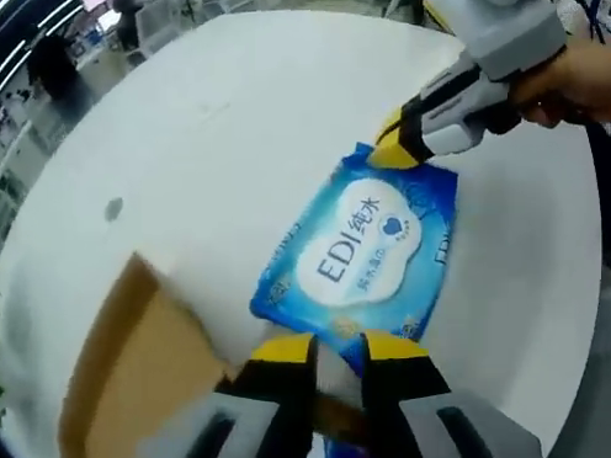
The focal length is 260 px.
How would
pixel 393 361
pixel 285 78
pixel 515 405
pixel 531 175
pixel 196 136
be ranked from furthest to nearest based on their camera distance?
pixel 285 78 > pixel 196 136 > pixel 531 175 > pixel 515 405 > pixel 393 361

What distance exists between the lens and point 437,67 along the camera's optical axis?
338mm

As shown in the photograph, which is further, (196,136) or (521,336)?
(196,136)

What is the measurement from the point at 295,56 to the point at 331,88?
0.15m

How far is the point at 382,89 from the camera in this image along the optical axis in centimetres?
32.0

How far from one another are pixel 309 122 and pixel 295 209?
0.13 meters

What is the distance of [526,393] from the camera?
129mm

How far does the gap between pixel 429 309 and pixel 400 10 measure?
223.0 centimetres

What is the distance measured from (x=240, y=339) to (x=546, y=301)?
11.22 inches

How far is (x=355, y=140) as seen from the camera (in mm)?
280

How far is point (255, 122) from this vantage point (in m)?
0.32

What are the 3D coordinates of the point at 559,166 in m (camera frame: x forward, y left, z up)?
(0.217, -0.340, 0.082)

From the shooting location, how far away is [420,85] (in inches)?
12.47

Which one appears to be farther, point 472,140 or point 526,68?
point 472,140

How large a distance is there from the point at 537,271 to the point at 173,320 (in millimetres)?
346

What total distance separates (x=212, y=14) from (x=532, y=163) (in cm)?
323.4

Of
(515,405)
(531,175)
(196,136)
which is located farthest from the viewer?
(196,136)

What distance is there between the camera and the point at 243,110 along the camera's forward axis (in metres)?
0.34

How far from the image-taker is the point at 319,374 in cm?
18.1

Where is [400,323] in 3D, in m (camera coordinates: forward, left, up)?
(0.159, -0.062, -0.064)

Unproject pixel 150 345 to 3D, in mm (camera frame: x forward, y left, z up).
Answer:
(193, 146, -107)

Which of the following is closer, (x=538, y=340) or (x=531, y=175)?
(x=538, y=340)

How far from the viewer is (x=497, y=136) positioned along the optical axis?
0.26m
